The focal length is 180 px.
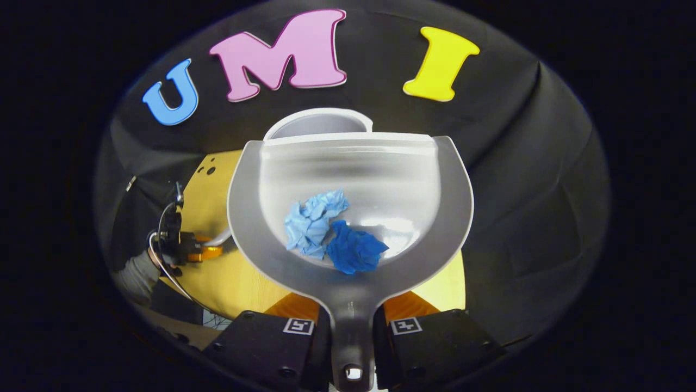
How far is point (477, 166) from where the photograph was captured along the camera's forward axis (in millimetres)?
503

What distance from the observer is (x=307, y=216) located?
6.32 inches

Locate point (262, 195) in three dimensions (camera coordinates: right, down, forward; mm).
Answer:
(-91, -6, 169)

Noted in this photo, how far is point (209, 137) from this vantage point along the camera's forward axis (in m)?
0.522

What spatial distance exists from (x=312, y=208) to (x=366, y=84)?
0.397 meters

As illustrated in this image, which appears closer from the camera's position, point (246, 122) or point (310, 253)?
point (310, 253)

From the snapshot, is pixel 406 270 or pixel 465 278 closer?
pixel 406 270

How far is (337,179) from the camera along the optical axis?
0.172m

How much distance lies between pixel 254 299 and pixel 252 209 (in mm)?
376

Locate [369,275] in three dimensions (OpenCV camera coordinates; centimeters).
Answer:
(1.7, 7.2, 13.5)

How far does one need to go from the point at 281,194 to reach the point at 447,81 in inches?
18.65

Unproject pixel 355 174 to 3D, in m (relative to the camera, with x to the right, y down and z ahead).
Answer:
(0.006, -0.029, 0.171)

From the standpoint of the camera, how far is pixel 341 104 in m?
0.423

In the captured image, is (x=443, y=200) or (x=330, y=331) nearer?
(x=330, y=331)

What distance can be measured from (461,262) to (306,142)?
0.529 m

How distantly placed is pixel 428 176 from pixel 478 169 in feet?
1.716

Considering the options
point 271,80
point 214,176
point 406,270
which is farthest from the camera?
point 214,176

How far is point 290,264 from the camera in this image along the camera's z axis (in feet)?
0.436

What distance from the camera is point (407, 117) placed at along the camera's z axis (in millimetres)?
442

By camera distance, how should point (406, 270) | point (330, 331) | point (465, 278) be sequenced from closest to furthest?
point (330, 331)
point (406, 270)
point (465, 278)

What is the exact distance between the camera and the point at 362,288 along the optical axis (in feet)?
0.386

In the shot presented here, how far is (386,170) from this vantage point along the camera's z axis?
169mm

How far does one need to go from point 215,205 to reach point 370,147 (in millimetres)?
629
